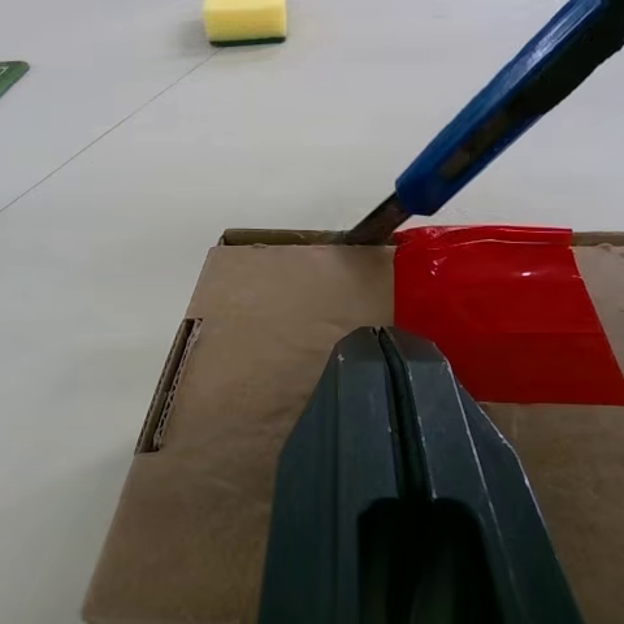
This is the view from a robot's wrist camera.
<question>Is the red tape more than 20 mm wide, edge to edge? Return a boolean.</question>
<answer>true</answer>
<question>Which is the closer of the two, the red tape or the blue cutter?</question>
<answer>the blue cutter</answer>
